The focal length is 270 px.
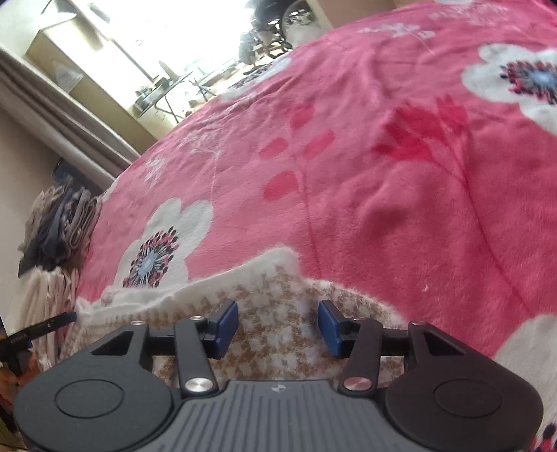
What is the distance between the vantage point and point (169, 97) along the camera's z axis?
87.43 inches

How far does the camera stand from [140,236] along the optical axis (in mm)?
443

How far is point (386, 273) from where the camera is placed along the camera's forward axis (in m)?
0.18

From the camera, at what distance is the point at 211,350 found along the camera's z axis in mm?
86

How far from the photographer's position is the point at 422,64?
30.0cm

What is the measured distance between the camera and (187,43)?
245.3cm

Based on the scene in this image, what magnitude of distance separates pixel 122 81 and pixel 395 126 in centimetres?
240.0

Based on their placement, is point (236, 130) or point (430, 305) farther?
point (236, 130)

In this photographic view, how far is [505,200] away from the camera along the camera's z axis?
0.505 feet

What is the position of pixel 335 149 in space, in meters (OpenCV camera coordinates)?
(0.063, -0.086, 0.291)

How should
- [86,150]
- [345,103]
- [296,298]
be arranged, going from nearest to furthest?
[296,298] < [345,103] < [86,150]

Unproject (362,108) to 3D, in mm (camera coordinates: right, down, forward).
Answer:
(104, -148, 307)

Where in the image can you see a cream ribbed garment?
(48, 298)

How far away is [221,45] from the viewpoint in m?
2.55

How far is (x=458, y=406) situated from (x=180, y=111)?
2.83 meters

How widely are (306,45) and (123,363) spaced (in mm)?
706

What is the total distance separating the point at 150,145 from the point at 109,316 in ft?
6.93

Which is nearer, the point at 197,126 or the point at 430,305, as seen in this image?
the point at 430,305
